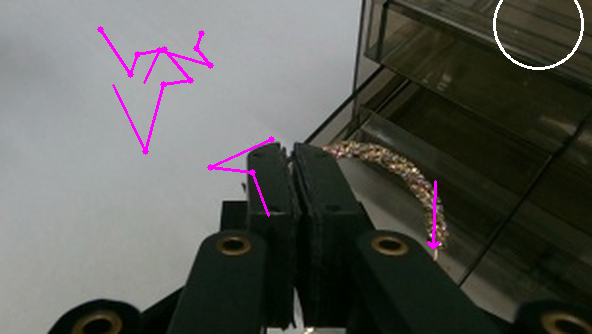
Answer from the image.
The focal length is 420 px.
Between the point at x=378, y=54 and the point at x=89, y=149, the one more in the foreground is the point at x=378, y=54.
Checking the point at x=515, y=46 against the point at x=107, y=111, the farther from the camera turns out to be the point at x=107, y=111.
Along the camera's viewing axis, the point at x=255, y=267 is 6.4 cm out.
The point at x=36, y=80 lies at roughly 29.1 cm from the camera.
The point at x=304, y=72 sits 28.2 cm from the camera.
